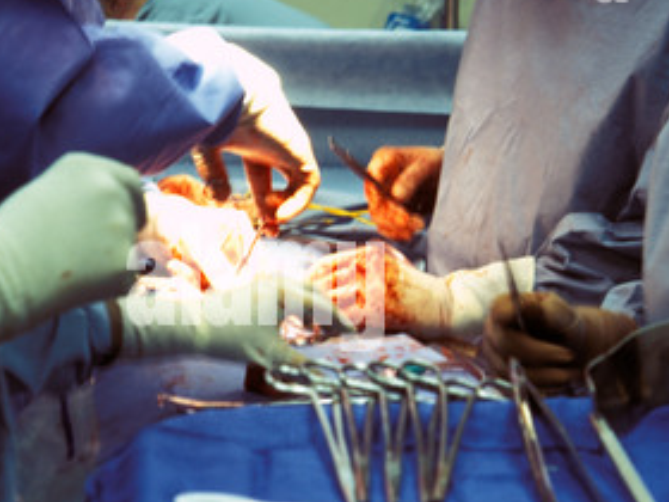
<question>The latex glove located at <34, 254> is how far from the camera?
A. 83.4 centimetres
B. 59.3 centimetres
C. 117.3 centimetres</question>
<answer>C.</answer>
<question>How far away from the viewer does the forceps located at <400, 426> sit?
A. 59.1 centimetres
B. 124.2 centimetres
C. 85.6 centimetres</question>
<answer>B.</answer>
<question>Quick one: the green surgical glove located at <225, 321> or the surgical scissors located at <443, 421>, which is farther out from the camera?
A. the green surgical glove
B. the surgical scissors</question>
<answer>A.</answer>
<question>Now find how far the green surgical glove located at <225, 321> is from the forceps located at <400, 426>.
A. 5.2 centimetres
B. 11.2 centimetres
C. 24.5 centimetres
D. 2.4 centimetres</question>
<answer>C.</answer>
